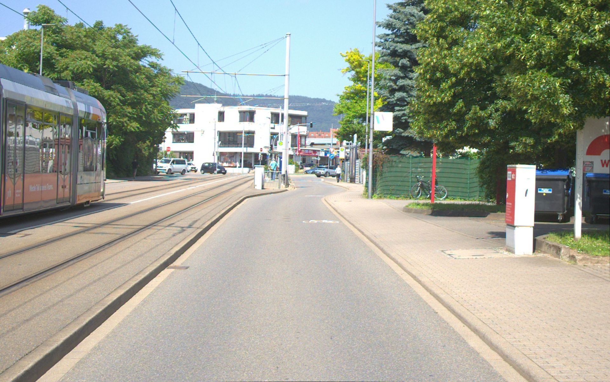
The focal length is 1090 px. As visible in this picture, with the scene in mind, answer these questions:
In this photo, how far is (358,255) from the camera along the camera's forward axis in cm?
1861

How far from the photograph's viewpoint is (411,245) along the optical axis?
20.2m

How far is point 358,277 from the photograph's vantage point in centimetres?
1498

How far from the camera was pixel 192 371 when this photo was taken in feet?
26.5

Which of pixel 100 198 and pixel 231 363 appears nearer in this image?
pixel 231 363

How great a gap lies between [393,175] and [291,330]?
37300 millimetres

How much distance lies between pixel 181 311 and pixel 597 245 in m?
9.31

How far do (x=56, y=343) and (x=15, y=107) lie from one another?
13581 mm

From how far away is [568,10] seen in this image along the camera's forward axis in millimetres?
18376

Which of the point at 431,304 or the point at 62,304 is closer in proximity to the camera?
the point at 62,304

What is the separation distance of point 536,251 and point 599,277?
2831mm

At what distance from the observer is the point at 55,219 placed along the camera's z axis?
2436cm

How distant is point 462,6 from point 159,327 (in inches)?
855

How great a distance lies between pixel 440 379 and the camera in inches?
313

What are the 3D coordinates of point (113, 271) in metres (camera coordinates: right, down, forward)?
(-2.42, 1.07, 13.91)

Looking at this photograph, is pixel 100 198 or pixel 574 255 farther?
pixel 100 198

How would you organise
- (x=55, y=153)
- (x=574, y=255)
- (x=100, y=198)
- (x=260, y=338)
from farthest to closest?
(x=100, y=198), (x=55, y=153), (x=574, y=255), (x=260, y=338)

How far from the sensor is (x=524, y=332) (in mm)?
9978

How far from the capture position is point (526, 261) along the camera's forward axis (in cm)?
1661

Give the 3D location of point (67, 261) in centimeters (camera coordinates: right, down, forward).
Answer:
(-323, 101, 1495)

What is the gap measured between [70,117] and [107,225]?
464 cm

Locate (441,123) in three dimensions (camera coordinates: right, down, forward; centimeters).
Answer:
(377, -172, 2971)

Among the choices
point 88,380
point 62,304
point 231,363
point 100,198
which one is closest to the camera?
point 88,380
